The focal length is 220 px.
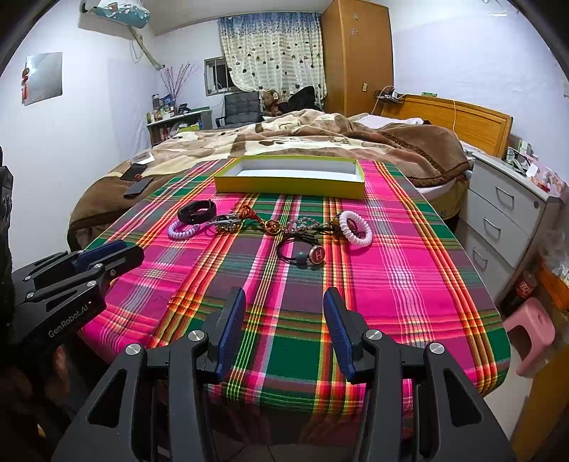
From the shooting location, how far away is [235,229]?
0.303 m

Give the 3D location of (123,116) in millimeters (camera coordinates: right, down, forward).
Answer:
(-1640, -1248, 1529)

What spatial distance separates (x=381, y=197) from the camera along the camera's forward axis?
1.224 feet

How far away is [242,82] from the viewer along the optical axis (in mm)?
2199

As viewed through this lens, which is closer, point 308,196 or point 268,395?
point 268,395

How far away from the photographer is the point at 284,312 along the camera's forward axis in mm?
186

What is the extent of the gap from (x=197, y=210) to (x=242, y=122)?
8.081 feet

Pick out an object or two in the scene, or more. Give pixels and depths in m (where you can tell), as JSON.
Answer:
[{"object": "empty yellow box", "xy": [290, 185], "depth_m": 0.378}, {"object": "lilac coil band", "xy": [182, 230]}, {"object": "black strap bracelet", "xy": [196, 210]}, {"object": "white coil band", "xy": [356, 230]}, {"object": "pink stool", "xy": [532, 336]}, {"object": "red-and-amber charm", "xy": [270, 225], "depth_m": 0.295}]

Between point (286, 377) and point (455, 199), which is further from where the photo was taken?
point (455, 199)

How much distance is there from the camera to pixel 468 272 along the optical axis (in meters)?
0.202

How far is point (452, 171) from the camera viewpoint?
2.180 feet

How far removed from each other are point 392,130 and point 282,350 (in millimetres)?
1209

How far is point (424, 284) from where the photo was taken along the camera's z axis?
0.652 ft

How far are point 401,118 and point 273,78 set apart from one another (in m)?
1.678

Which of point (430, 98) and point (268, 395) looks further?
point (430, 98)

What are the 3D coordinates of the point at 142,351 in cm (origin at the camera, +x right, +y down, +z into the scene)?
(-5.3, 4.2, 6.1)

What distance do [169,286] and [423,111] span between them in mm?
1925

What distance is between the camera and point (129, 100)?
61.59 inches
